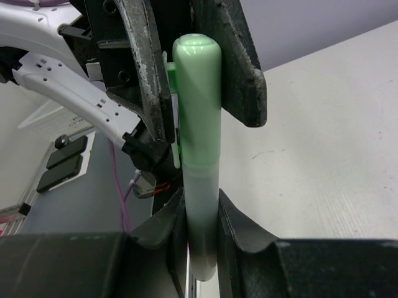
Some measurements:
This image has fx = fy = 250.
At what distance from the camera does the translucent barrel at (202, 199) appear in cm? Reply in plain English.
That's 9.6cm.

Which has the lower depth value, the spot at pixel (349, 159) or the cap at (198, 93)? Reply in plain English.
It's the cap at (198, 93).

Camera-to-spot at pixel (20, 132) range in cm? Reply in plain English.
About 80.5cm from the camera.

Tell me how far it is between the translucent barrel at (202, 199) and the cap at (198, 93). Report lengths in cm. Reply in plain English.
Straight line: 4.4cm.

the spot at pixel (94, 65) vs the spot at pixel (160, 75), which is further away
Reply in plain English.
The spot at pixel (94, 65), I'd say.

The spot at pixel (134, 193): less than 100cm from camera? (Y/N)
Y

